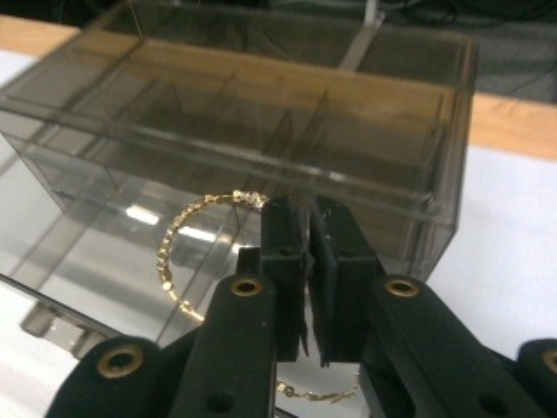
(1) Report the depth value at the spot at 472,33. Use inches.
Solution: approximately 56.1 inches
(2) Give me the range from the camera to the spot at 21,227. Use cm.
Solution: approximately 27.0 centimeters
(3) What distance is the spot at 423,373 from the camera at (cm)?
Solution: approximately 5.2 centimeters
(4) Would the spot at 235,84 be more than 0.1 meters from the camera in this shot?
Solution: yes
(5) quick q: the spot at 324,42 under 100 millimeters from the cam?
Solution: no
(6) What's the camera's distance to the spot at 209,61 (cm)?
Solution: approximately 27.3 centimeters
